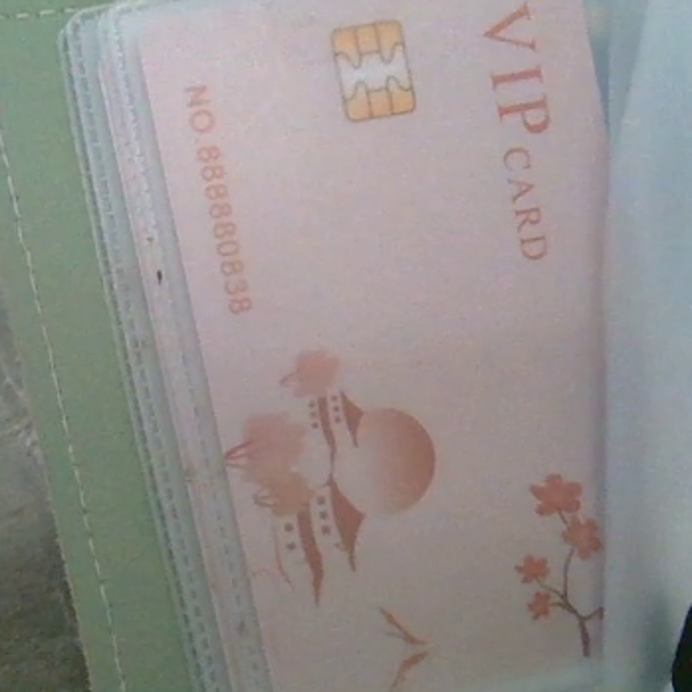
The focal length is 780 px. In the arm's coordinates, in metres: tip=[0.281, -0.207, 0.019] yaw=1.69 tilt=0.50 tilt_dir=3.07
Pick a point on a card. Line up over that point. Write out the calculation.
Card: pixel (389, 373)
Where the gripper would land: (289, 634)
Offset right in the image ≈ 0.012 m
Offset up in the image ≈ 0.033 m
Image right, in the arm's axes = (cos(yaw), sin(yaw)) = (cos(1.69), sin(1.69)) = (-0.119, 0.993)
Image up, in the arm's axes = (-sin(yaw), cos(yaw)) = (-0.993, -0.119)
Move = offset right × image right + offset up × image up = 0.012 × (-0.119, 0.993) + 0.033 × (-0.993, -0.119) = (-0.034, 0.008) m
Target = tip + move = (0.281, -0.207) + (-0.034, 0.008) = (0.247, -0.199) m
Distance to move = √((-0.034)² + 0.008²) = 0.035 m
Lined up before the move (within 0.02 m)? 0.035 ≥ 0.02, so no
